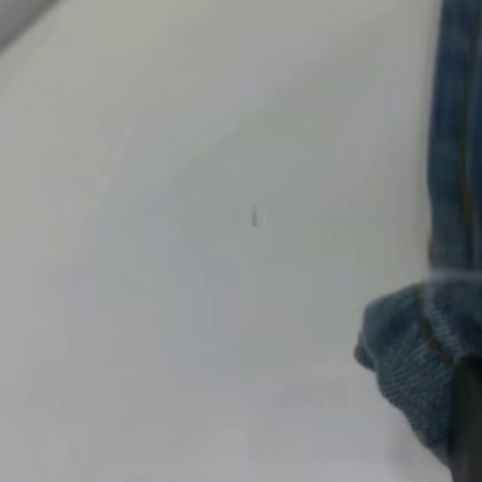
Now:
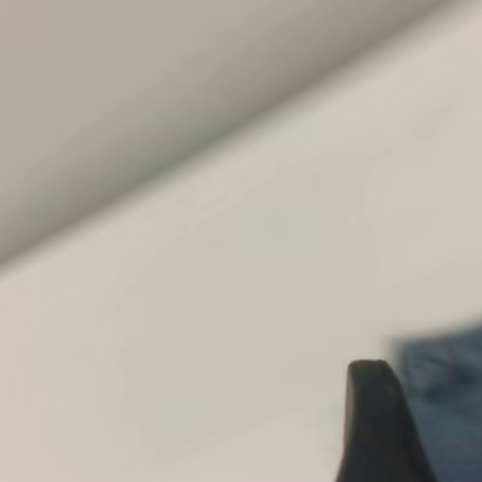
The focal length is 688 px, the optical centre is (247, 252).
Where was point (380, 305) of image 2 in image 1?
out of view
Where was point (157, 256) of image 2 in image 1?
out of view
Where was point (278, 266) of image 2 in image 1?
out of view
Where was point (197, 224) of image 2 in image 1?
out of view
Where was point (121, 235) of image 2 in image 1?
out of view
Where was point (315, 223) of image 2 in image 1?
out of view
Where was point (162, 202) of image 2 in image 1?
out of view
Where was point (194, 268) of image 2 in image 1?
out of view
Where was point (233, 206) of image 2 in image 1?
out of view
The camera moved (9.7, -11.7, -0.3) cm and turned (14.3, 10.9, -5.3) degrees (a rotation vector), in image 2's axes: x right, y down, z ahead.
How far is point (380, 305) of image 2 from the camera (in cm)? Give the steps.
In image 1: out of view, so can't triangulate
Depth by eye: about 41.2 cm
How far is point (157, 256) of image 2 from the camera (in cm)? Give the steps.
In image 1: out of view, so can't triangulate
Depth by eye: about 47.0 cm
